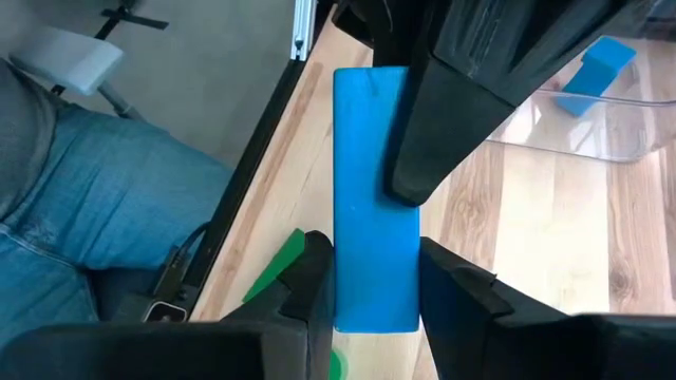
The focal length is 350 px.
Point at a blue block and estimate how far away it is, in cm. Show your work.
Position in the image: (376, 225)
Edge pixels: (376, 69), (376, 331)
Size in the image = 331 − 69 = 262 px
True size ≈ 7.5 cm
Depth = focal length × true size ÷ size in the image = 350 × 7.5 ÷ 262 = 10.0 cm
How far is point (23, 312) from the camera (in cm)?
50.3
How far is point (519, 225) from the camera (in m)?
0.296
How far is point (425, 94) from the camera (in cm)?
8.7
